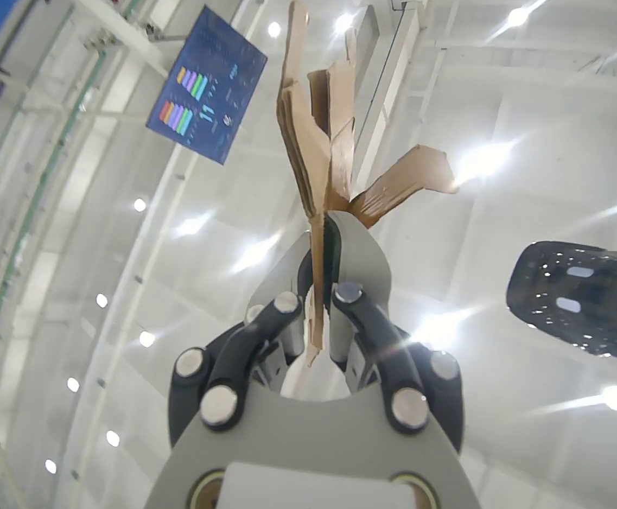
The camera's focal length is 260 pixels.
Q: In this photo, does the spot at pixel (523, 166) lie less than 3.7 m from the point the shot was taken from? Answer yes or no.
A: yes
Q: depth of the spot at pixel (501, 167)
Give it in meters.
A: 2.31 m
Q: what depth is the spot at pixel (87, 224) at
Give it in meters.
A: 4.04 m
